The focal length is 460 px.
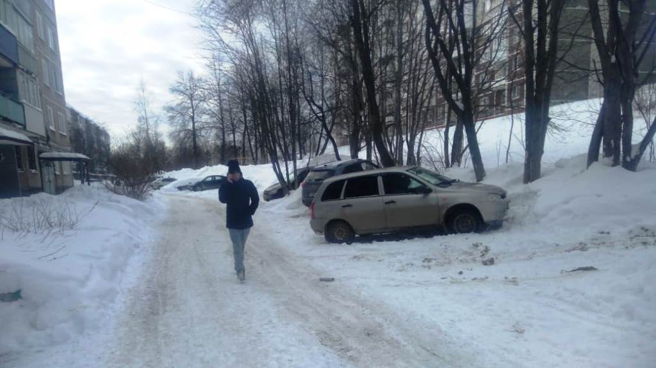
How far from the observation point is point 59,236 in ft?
27.8

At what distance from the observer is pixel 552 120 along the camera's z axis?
24984mm

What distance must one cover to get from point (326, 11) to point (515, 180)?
10585 millimetres

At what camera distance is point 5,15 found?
19797 mm

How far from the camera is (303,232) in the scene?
12570mm

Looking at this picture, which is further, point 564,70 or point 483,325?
point 564,70

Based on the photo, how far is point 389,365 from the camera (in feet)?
13.5

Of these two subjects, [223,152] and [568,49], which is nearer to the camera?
[568,49]

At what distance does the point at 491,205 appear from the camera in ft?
31.0

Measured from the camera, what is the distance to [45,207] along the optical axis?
36.7 ft

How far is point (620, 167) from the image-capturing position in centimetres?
1006

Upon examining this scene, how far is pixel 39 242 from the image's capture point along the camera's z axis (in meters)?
7.62

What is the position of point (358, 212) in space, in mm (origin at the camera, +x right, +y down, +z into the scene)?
(673, 623, 10273)

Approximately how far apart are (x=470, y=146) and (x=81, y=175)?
26231 mm

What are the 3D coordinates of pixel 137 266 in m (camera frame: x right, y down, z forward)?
(-3.56, 1.55, 8.69)

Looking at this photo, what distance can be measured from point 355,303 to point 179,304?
237 cm

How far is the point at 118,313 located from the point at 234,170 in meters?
2.73

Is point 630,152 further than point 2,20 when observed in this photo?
No

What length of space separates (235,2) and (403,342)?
17.7m

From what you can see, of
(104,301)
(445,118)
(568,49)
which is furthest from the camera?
(445,118)

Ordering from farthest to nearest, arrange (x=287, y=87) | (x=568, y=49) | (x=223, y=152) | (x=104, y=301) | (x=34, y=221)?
(x=223, y=152), (x=287, y=87), (x=568, y=49), (x=34, y=221), (x=104, y=301)

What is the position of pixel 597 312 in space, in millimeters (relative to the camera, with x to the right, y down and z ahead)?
(2804, 1341, 4836)

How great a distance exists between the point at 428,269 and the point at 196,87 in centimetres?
2479
